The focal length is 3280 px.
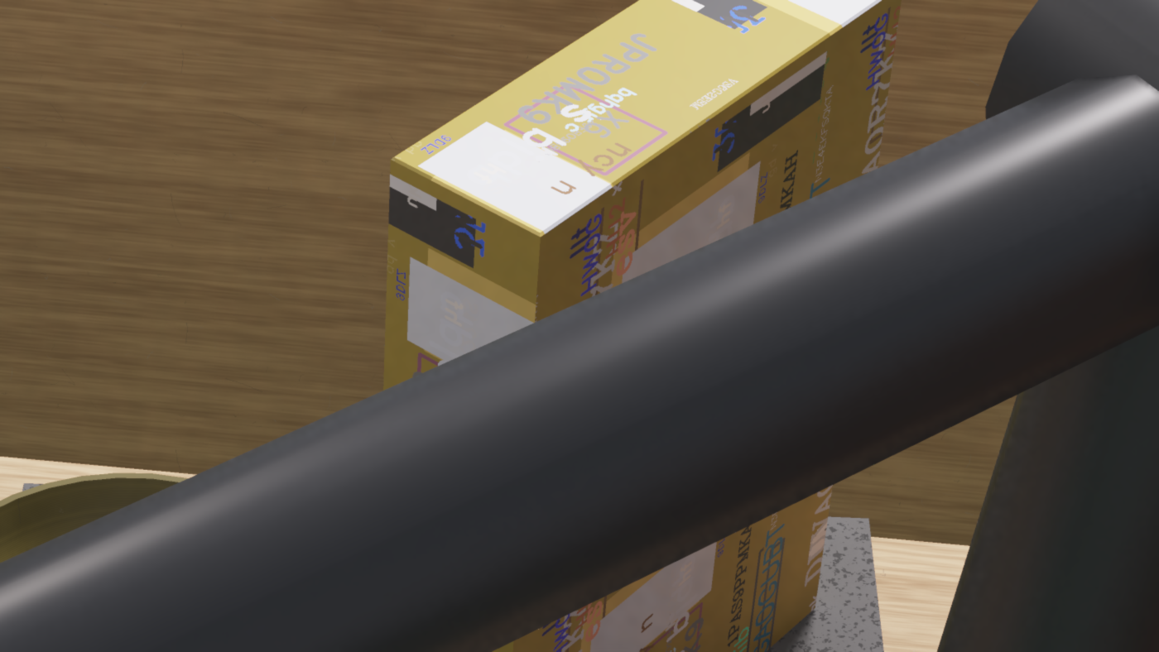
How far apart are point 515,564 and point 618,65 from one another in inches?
17.38

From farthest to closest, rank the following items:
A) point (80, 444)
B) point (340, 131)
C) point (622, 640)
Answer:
point (80, 444) → point (340, 131) → point (622, 640)

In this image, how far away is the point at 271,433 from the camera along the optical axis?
1.773 meters

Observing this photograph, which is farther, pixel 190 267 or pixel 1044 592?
pixel 190 267

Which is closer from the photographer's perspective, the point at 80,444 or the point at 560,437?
the point at 560,437

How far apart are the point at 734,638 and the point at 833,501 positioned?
55.5 cm

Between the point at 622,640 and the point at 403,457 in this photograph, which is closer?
the point at 403,457

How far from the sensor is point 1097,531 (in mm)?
749

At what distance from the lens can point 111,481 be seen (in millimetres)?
1233

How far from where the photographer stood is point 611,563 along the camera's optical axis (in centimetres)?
64.3

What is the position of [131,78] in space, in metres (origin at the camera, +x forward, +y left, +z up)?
(1.638, 0.224, 0.124)

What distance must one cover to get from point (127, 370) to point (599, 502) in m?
1.144

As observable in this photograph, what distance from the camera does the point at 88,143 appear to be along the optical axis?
166.4 cm

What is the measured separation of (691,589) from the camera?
117.4cm

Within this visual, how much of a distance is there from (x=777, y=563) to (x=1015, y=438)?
47.0cm

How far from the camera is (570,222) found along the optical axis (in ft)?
3.241

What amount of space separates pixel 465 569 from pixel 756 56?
46.3cm

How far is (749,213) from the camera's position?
108.3 cm

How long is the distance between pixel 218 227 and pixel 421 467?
107.9 centimetres

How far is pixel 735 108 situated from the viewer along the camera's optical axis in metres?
1.043

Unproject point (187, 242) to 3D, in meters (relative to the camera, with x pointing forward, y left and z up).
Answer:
(1.698, 0.203, 0.043)

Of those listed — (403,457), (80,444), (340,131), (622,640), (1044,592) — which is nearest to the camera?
(403,457)

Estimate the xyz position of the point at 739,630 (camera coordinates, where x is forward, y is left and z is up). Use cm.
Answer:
(122.5, -6.0, -11.4)
